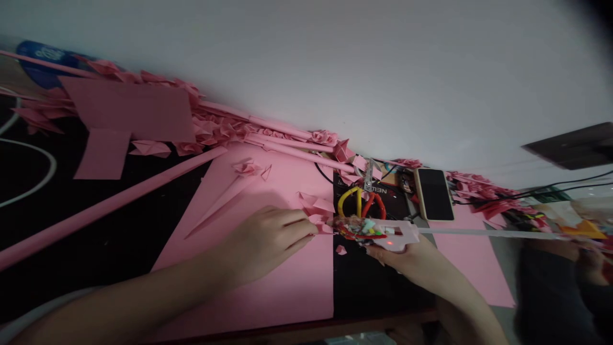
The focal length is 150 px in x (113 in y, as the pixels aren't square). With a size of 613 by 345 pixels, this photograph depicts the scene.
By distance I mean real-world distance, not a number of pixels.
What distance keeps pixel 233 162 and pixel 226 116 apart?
0.314 feet

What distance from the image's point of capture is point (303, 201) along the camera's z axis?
0.26 meters

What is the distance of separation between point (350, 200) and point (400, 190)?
160 mm

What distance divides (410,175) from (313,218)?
325mm

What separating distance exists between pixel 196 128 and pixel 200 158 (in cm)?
5.4

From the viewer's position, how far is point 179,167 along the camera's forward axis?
20.4cm

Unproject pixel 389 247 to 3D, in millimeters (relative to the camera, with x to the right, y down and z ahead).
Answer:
(108, 128, 195)

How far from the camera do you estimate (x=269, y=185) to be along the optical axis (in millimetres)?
254

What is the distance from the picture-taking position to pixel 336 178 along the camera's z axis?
32.4 centimetres

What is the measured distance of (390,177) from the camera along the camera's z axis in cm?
41.1

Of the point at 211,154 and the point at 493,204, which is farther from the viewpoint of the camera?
the point at 493,204

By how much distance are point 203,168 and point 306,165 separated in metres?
0.18

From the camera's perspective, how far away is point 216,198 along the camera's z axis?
212mm

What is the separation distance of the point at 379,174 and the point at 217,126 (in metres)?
0.35

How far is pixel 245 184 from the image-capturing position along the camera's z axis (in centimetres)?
23.6

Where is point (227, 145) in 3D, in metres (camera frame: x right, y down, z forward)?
(-0.132, -0.061, 0.254)

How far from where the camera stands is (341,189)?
12.07 inches

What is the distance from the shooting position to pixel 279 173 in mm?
274

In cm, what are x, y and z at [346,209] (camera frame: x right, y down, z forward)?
(8.2, 10.0, 31.1)
